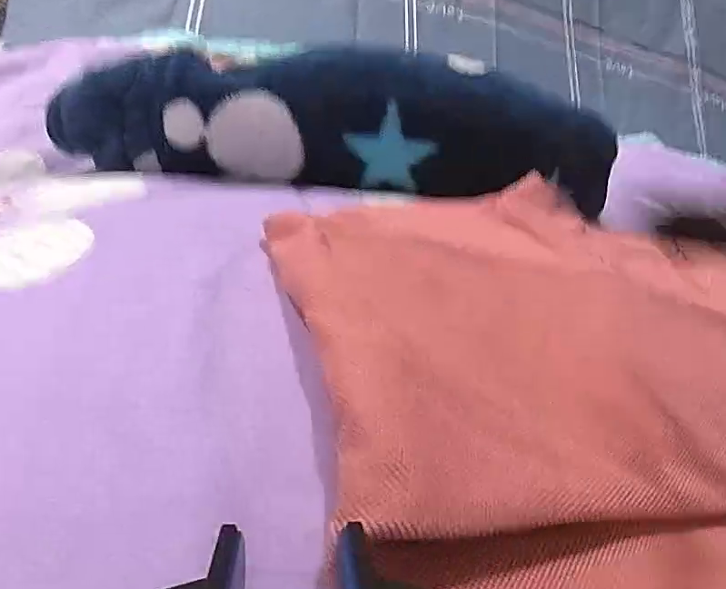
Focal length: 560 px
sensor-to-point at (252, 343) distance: 192 mm
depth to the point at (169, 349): 182 mm
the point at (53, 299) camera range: 197 mm
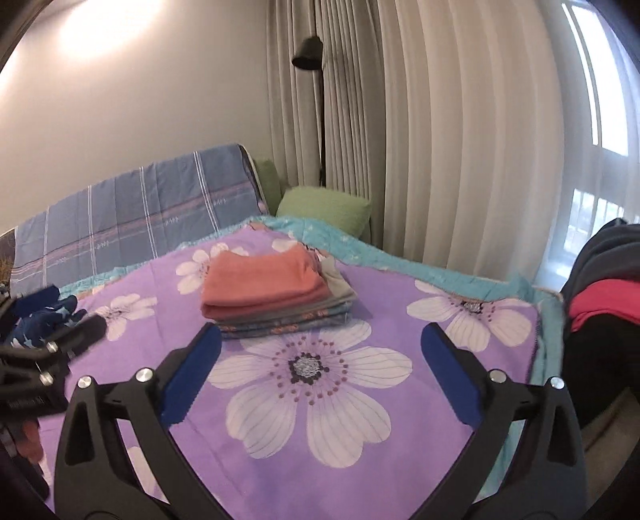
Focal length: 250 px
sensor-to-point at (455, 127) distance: 676 mm
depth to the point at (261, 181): 1303 mm
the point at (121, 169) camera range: 980 mm
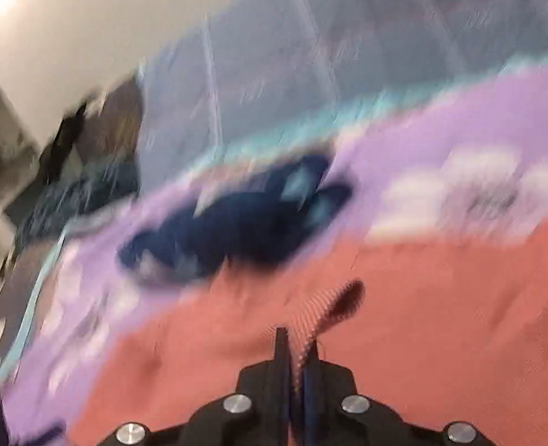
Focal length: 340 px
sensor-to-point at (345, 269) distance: 272 mm
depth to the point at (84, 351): 435 mm
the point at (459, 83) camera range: 655 mm
